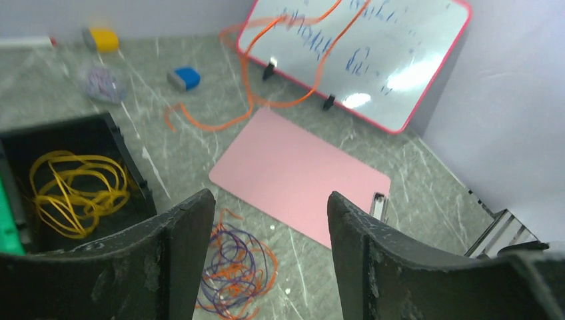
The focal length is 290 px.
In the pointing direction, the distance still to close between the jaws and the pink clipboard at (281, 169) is 24 centimetres.
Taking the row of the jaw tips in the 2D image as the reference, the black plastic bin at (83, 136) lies above it.
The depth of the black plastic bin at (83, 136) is 37 centimetres.
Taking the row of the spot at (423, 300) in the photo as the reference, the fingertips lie above it.
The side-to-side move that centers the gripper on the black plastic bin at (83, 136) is 26 centimetres to the left.
